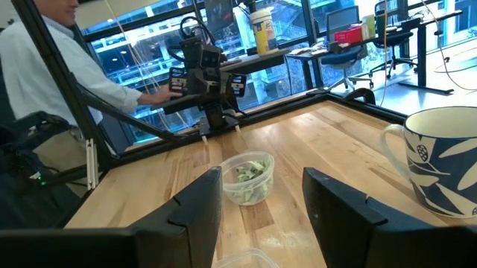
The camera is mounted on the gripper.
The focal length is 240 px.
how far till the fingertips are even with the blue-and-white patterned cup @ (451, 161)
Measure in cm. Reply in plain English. 12.2cm along the approach axis.
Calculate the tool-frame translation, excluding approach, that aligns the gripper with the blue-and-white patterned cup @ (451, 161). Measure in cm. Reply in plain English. It's 20.2cm right and 5.4cm down.
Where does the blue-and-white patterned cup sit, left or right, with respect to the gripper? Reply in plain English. I'd say right.
